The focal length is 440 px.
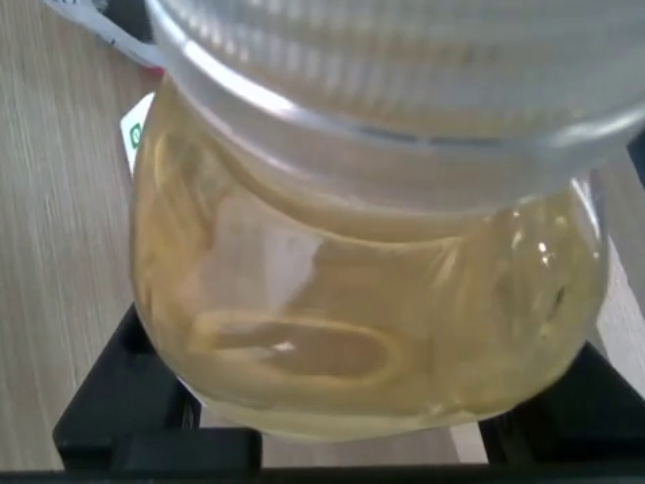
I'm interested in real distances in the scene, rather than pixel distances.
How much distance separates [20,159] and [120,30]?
13.1cm

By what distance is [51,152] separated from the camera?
0.320m

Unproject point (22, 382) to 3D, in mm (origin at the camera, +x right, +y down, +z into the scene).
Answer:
(-192, 90, 264)

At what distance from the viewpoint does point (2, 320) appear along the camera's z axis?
0.872 feet

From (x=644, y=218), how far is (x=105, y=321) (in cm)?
46.2

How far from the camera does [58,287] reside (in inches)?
11.67

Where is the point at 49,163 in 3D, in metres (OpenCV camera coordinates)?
(-0.209, -0.060, 0.317)

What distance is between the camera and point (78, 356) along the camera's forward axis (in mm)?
293

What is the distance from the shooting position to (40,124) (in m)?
0.321

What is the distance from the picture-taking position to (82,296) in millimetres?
306

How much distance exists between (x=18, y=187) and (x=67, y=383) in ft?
0.472

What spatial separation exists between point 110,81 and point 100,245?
6.15 inches

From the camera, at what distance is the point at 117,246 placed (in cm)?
33.6

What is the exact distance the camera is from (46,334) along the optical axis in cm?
28.3

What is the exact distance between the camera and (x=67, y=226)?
31.3 centimetres

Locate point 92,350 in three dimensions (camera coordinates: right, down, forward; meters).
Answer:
(-0.164, 0.077, 0.300)

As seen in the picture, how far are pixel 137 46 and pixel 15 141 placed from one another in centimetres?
12.6
